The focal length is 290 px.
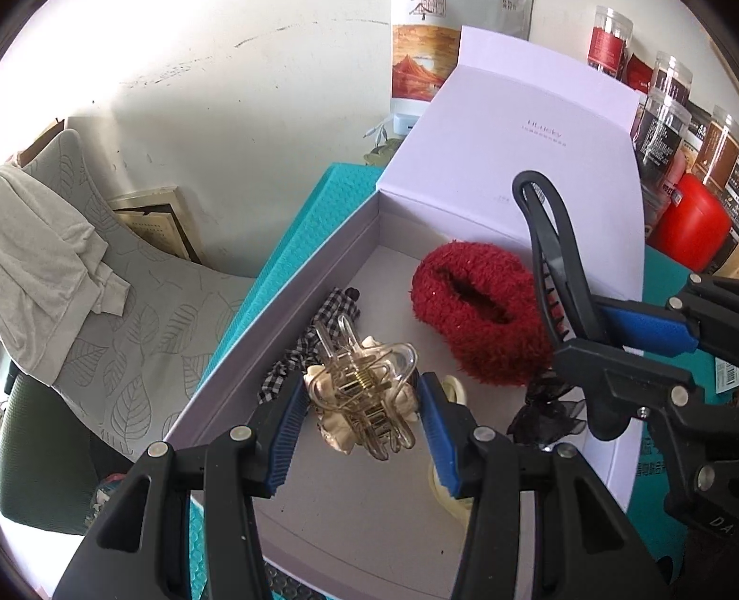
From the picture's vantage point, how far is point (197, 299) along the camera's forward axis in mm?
605

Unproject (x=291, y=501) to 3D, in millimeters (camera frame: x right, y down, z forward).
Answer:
(-44, 115, 136)

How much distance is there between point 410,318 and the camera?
210 mm

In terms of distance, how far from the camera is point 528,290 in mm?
140

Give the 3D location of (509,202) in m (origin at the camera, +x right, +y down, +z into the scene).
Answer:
(0.100, -0.070, 0.186)

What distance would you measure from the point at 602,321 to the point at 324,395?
0.110 meters

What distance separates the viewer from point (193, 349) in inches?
21.45

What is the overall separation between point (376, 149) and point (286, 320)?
1.104 feet

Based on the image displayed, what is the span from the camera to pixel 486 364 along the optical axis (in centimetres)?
13.7

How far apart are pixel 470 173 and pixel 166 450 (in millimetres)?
237

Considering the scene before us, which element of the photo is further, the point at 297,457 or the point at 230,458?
the point at 297,457

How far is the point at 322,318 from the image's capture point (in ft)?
0.591

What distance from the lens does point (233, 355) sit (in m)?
0.135

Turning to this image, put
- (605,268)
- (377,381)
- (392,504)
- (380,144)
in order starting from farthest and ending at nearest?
(380,144)
(605,268)
(392,504)
(377,381)

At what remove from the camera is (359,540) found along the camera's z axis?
0.124 metres

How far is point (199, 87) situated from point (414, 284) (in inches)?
20.60

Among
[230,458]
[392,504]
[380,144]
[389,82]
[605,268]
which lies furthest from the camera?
[380,144]

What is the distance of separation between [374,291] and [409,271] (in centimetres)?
3.5

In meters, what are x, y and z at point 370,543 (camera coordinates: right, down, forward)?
(0.001, 0.137, 0.123)

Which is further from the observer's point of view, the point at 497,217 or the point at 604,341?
the point at 497,217

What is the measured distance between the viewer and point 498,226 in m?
0.183

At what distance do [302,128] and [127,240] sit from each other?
50.2 centimetres

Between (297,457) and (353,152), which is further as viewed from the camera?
(353,152)
